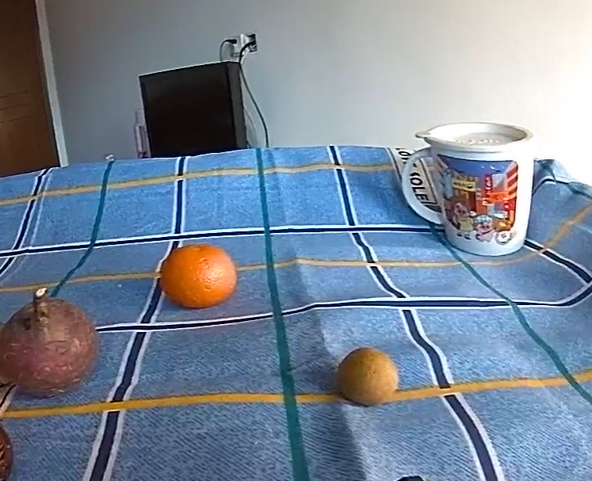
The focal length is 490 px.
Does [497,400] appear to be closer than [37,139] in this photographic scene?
Yes

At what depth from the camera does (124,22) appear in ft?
8.333

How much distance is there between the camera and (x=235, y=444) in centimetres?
17.8

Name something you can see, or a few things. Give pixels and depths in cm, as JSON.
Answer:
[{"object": "small brown fruit", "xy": [368, 376], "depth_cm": 20.2}, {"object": "tangerine", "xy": [197, 275], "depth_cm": 28.8}]

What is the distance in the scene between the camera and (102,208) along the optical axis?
44.3 centimetres

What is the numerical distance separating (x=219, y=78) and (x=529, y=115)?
3.453 ft

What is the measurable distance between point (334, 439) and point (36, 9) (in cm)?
483.6

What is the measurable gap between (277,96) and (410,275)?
149.1 centimetres

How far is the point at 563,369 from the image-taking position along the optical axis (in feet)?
0.758

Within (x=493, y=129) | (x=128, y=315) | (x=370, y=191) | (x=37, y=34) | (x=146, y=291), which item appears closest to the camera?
(x=128, y=315)

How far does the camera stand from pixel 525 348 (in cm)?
25.3

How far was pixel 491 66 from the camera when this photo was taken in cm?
108.5

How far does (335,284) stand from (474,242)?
147mm

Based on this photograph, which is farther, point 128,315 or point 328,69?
point 328,69

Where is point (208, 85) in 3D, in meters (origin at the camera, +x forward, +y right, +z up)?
(1.720, -0.296, 0.577)

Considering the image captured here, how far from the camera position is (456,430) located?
18.7cm

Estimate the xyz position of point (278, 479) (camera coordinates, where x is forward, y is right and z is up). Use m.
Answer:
(0.159, -0.004, -0.084)

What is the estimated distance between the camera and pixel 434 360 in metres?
0.237
